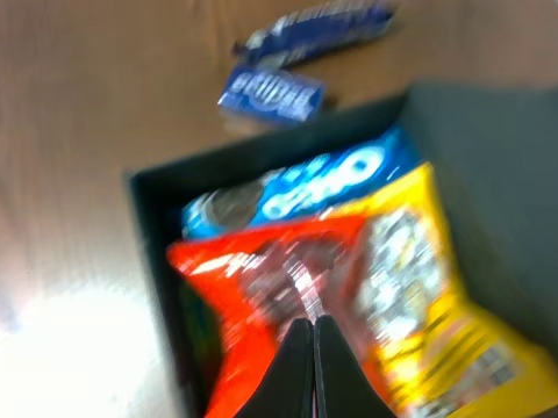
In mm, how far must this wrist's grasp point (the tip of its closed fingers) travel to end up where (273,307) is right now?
107

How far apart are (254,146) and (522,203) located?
0.558ft

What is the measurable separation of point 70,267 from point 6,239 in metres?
0.05

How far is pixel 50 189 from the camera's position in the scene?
302 millimetres

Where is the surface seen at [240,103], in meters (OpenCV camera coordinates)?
(-0.030, -0.082, 0.296)

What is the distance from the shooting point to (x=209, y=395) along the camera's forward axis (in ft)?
0.75

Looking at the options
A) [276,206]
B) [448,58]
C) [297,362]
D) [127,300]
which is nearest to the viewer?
[297,362]

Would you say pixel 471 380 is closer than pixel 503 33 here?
Yes

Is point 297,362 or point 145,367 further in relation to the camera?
point 145,367

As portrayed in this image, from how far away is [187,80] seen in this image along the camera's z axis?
0.33 m

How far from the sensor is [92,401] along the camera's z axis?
0.25 meters

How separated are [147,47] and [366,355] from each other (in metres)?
0.31

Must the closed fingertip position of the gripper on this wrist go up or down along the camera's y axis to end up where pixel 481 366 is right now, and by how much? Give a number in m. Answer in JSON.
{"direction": "down", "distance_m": 0.050}

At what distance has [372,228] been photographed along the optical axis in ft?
0.74

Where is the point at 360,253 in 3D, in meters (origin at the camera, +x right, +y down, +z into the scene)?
(0.048, 0.026, 0.218)

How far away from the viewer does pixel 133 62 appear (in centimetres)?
33.8

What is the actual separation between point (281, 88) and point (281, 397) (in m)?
0.27

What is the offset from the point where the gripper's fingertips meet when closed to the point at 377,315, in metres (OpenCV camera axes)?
(0.048, 0.026, 0.114)

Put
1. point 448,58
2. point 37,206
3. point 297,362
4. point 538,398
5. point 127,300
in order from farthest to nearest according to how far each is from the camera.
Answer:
point 448,58
point 37,206
point 127,300
point 538,398
point 297,362

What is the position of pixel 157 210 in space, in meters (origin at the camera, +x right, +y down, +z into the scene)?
(-0.079, 0.001, 0.256)

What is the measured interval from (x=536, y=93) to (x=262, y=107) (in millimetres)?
240

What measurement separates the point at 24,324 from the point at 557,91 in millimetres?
467

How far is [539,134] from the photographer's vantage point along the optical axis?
273mm

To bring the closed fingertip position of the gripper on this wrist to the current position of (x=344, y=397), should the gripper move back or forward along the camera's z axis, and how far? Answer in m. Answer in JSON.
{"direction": "back", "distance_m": 0.035}

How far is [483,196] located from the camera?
209 mm

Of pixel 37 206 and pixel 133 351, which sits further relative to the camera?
pixel 37 206

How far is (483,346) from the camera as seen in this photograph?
19.7 centimetres
